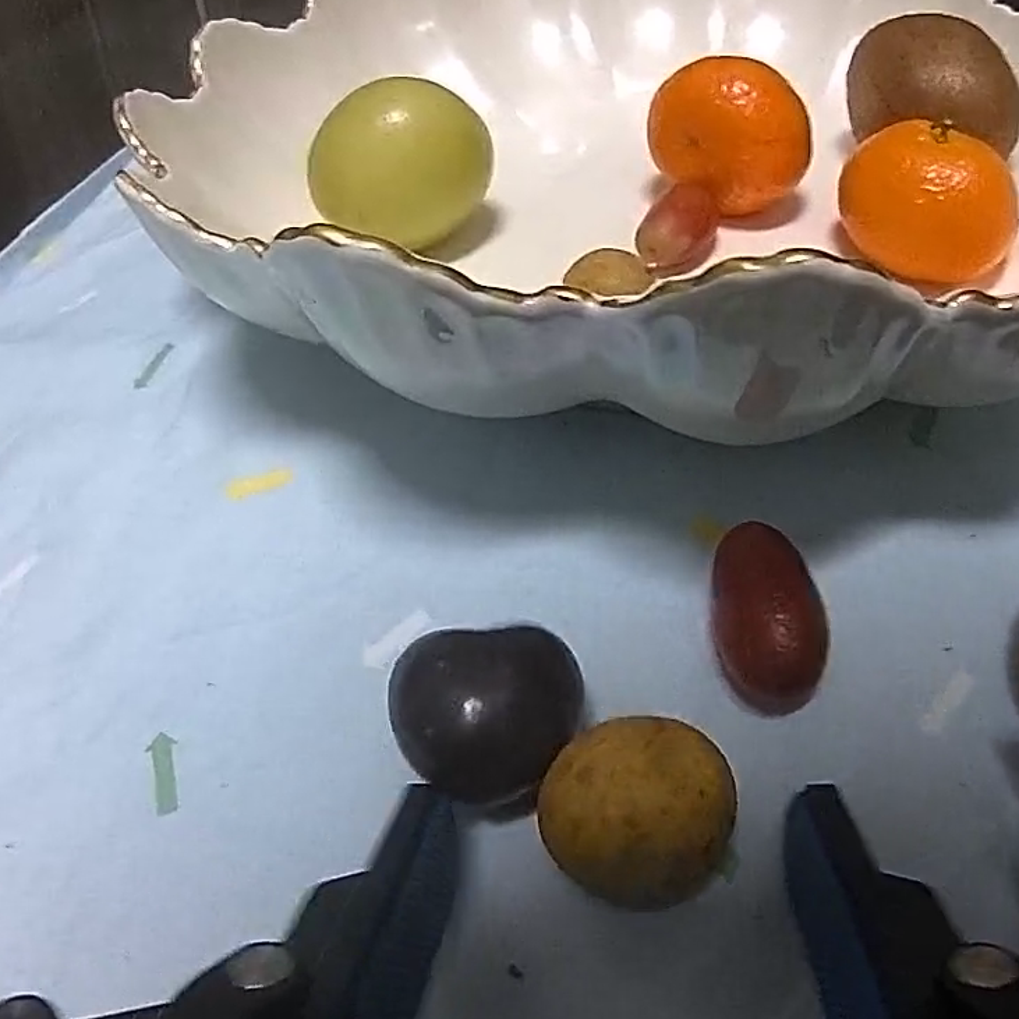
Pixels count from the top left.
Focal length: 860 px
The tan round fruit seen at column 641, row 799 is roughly 2.7 cm across.
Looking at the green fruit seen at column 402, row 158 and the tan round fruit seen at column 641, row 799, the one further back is the green fruit.
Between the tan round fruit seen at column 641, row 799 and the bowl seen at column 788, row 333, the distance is 6.3 cm.
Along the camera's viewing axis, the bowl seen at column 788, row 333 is 10.7 cm out.
